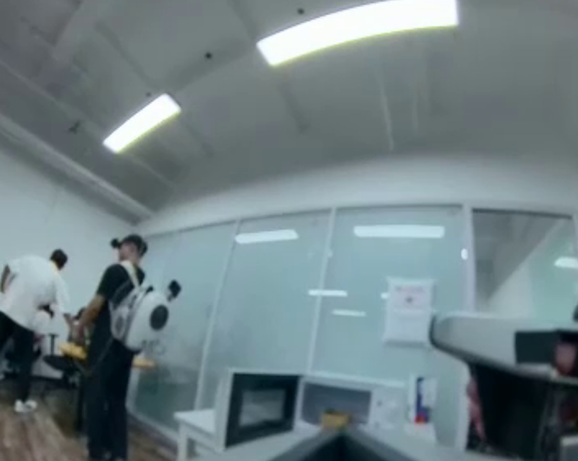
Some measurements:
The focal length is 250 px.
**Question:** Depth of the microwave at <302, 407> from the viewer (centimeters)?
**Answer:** 77.2

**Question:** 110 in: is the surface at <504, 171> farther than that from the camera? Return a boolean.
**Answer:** False

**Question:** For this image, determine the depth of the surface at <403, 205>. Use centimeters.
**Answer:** 188.7

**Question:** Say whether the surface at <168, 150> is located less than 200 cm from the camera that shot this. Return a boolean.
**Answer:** False

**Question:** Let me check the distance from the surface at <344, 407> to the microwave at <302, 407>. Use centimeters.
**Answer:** 16.2

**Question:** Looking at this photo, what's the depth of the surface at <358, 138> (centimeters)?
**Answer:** 254.0

